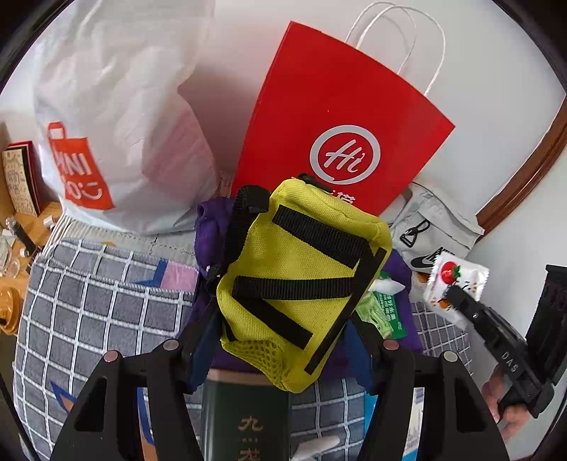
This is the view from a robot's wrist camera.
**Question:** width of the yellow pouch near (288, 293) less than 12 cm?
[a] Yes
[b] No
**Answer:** a

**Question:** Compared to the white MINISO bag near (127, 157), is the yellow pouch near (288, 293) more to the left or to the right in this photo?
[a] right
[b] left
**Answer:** a

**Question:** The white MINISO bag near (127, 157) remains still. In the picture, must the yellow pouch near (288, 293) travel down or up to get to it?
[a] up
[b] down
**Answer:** a

